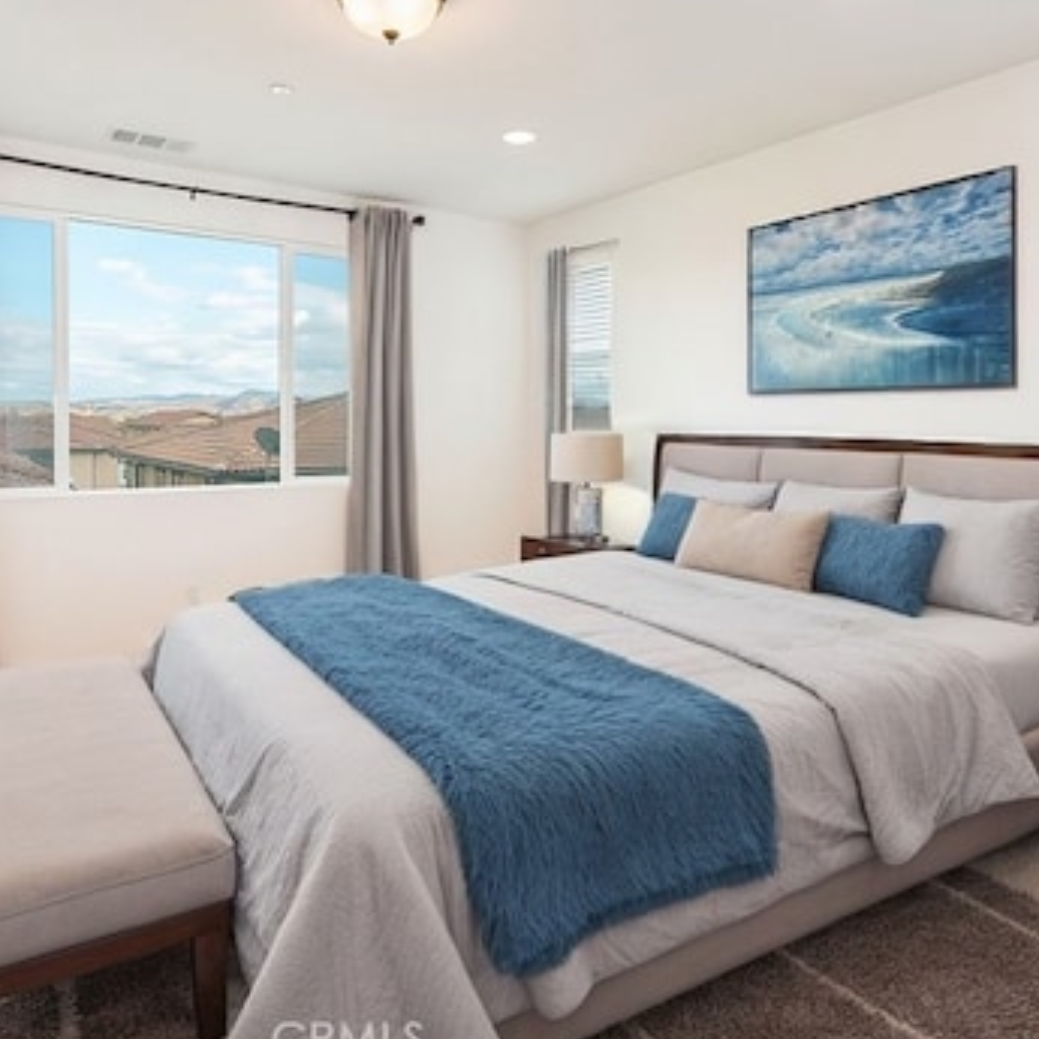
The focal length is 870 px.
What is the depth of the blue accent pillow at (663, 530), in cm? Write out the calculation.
Edges: (680, 493), (654, 558)
Actual size ≈ 32.9 cm
Size in pixels = √((680 − 654)² + (558 − 493)²) = 70 px
Depth = focal length × actual size ÷ size in pixels = 870 × 32.9 ÷ 70 = 408.9 cm
